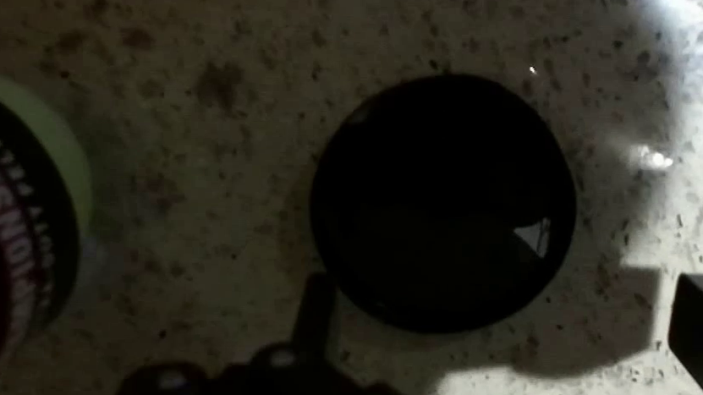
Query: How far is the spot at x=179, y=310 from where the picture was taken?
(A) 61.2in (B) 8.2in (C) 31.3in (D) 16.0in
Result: (B)
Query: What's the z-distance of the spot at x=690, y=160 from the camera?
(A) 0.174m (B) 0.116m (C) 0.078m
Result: (A)
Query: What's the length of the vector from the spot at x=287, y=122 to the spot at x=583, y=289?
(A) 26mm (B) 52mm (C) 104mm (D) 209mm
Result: (C)
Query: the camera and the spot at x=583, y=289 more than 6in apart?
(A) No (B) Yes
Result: (B)
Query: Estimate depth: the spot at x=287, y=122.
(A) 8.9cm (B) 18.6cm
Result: (B)
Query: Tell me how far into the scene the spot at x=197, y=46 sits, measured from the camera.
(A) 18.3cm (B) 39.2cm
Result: (A)
